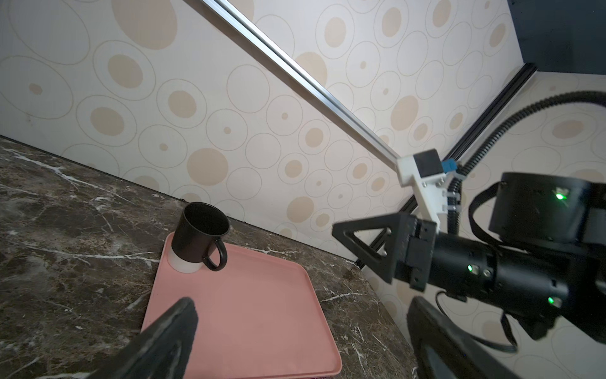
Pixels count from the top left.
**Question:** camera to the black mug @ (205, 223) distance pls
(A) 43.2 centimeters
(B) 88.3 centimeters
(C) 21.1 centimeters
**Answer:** (A)

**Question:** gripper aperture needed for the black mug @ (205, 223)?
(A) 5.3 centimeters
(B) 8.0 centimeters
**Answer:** (B)

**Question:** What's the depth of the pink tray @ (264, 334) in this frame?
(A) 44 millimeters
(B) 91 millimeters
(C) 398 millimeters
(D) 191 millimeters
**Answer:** (C)

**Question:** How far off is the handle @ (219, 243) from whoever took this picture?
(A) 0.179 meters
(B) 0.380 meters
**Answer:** (B)

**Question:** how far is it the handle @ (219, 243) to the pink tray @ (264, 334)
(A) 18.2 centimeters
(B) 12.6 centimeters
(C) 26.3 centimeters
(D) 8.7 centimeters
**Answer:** (A)

